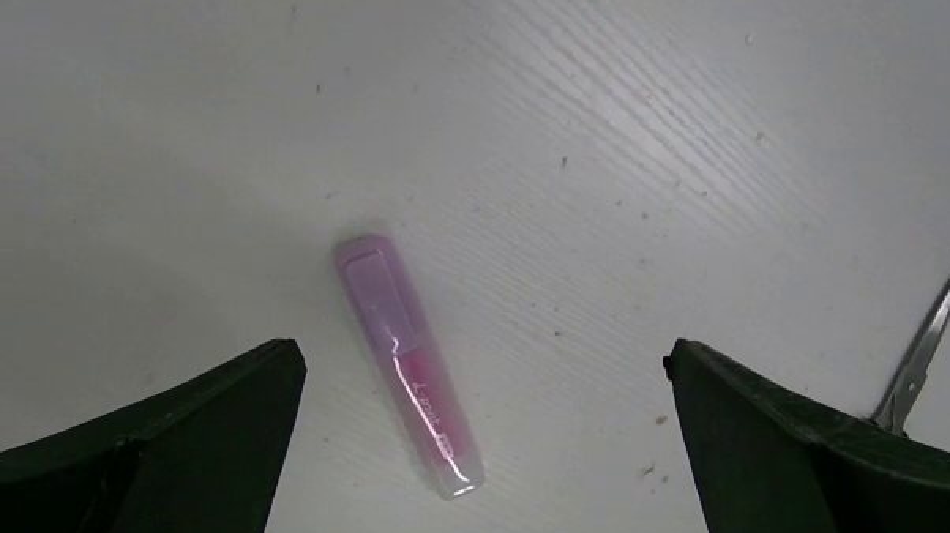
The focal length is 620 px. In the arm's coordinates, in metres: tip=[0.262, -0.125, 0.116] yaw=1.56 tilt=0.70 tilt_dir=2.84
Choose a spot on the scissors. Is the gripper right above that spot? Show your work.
Scissors: pixel (892, 412)
Going straight down, the gripper lands at: (432, 267)
Offset right in the image: about 0.237 m
Offset up in the image: about -0.089 m
Image right, in the arm's axes = (cos(yaw), sin(yaw)) = (cos(1.56), sin(1.56)) = (0.011, 1.000)
Image up, in the arm's axes = (-sin(yaw), cos(yaw)) = (-1.000, 0.011)
Move = offset right * image right + offset up * image up = 0.237 * (0.011, 1.000) + (-0.089) * (-1.000, 0.011) = (0.092, 0.236) m
Goal = tip + move = (0.262, -0.125) + (0.092, 0.236) = (0.354, 0.111) m
Distance to move = sqrt(0.092^2 + 0.236^2) = 0.253 m
Lined up (within 0.02 m)? 0.253 >= 0.02, so no
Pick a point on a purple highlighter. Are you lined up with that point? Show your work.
Purple highlighter: pixel (373, 273)
Going straight down, the gripper lands at: (432, 267)
Offset right in the image: about -0.023 m
Offset up in the image: about 0.001 m
Image right, in the arm's axes = (cos(yaw), sin(yaw)) = (cos(1.56), sin(1.56)) = (0.011, 1.000)
Image up, in the arm's axes = (-sin(yaw), cos(yaw)) = (-1.000, 0.011)
Move = offset right * image right + offset up * image up = -0.023 * (0.011, 1.000) + 0.001 * (-1.000, 0.011) = (-0.001, -0.023) m
Goal = tip + move = (0.262, -0.125) + (-0.001, -0.023) = (0.261, -0.148) m
Distance to move = sqrt((-0.001)^2 + (-0.023)^2) = 0.023 m
Lined up (within 0.02 m)? 0.023 >= 0.02, so no
